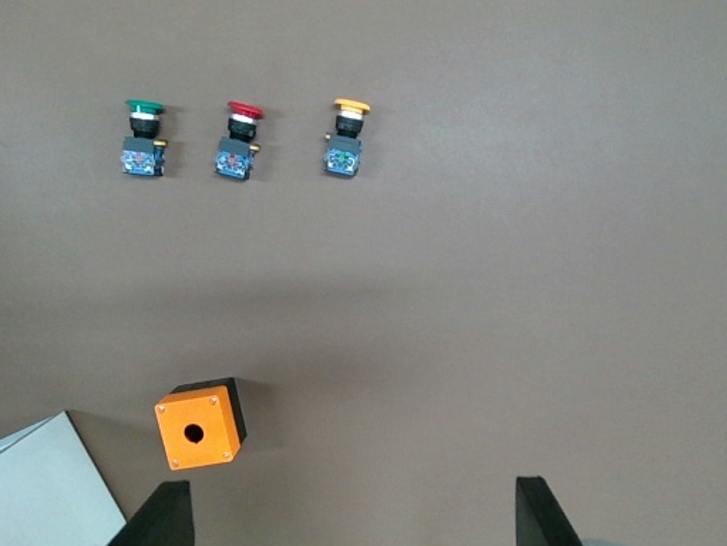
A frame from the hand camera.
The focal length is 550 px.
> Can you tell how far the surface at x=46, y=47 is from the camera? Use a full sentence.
Measured from the camera, the surface at x=46, y=47 is 62.3 centimeters away.
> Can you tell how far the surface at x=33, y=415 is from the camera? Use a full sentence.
Measured from the camera, the surface at x=33, y=415 is 68.3 centimeters away.
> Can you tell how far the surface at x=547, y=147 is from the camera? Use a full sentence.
Measured from the camera, the surface at x=547, y=147 is 60.8 centimeters away.
